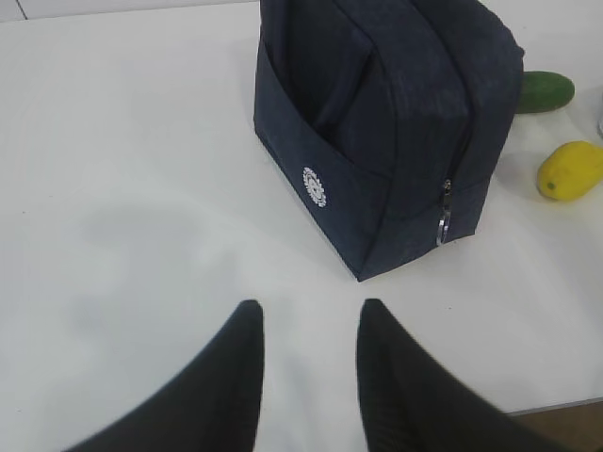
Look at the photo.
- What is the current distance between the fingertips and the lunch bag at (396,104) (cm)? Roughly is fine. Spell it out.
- eighteen centimetres
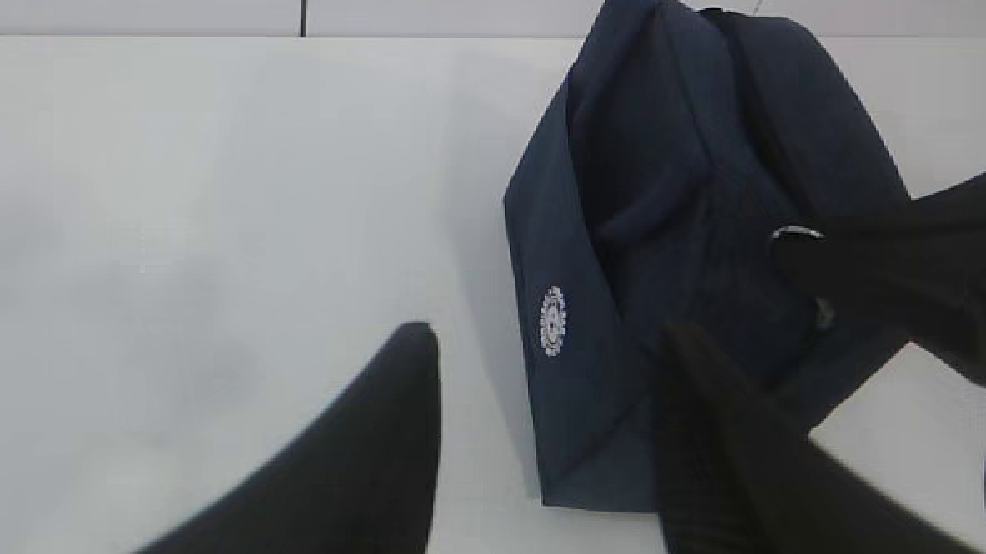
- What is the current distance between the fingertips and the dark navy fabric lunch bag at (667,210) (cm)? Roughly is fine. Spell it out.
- twenty-one centimetres
